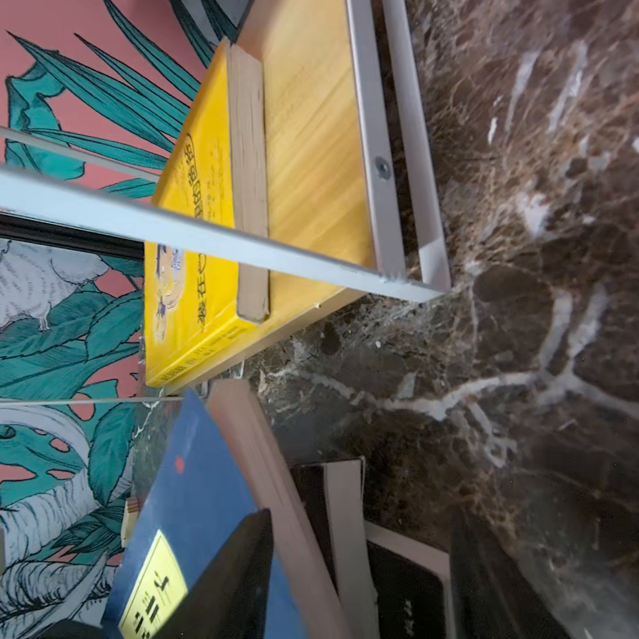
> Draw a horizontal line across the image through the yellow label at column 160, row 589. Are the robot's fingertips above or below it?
above
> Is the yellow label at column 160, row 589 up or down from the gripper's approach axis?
down
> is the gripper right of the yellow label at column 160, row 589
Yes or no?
yes
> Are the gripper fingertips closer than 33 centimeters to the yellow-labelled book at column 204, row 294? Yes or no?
yes
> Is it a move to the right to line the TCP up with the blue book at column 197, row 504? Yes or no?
no
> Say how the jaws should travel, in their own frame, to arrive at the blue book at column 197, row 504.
6.5 centimeters to the left, then 4.3 centimeters down, then 4.0 centimeters forward
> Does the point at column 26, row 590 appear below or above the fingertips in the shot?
below
